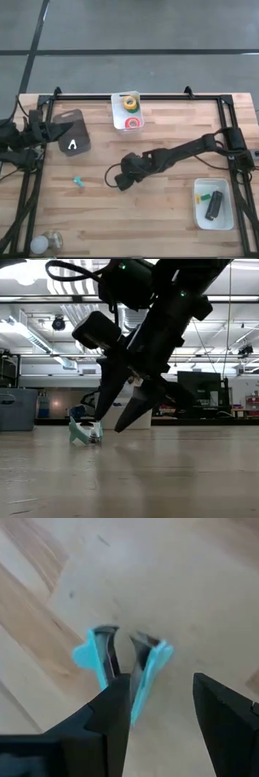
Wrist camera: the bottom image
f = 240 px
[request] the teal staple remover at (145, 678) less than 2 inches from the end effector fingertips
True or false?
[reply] true
